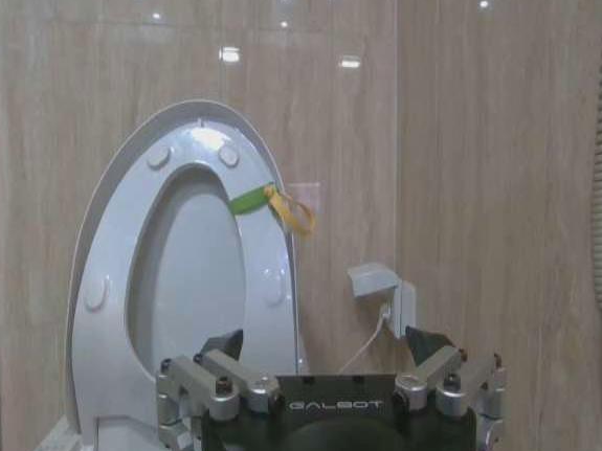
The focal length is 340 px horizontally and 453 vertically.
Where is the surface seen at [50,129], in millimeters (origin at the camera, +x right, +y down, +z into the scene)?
(-654, -188, 904)

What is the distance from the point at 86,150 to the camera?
91.0 centimetres

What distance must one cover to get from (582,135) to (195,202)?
23.28 inches

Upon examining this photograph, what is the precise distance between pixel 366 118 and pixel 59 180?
833 mm

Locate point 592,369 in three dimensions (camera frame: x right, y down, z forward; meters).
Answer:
(0.312, 0.116, 0.346)

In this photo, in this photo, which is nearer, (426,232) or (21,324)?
(426,232)

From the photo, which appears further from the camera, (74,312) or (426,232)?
(426,232)

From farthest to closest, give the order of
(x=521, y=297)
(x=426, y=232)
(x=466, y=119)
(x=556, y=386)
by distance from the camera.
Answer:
(x=426, y=232) → (x=466, y=119) → (x=521, y=297) → (x=556, y=386)

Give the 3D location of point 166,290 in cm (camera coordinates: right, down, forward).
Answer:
(-25.0, 9.1, 63.7)

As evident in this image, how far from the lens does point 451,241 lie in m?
0.641

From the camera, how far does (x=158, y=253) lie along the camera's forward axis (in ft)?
2.084

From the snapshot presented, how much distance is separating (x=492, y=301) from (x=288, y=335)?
0.328m

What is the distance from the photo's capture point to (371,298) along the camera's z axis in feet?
3.144

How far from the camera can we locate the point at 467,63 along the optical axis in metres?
0.591

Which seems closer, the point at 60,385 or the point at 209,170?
the point at 209,170

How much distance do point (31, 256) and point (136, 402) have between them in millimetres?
570

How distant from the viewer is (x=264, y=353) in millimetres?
567

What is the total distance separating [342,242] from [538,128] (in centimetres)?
57.6

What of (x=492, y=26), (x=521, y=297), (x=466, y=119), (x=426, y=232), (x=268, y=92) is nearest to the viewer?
(x=521, y=297)

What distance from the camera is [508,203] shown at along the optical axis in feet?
1.579

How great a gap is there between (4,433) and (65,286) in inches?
12.77

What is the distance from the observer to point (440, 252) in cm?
69.1

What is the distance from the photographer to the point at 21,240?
2.971ft
